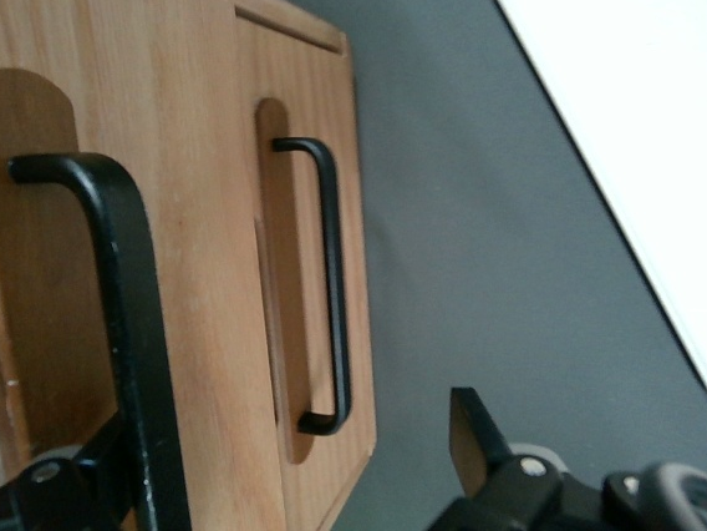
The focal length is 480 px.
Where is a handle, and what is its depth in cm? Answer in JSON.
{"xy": [105, 188], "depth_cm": 11.0}
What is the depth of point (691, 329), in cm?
30.7
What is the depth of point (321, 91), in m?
0.32
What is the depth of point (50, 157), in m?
0.12
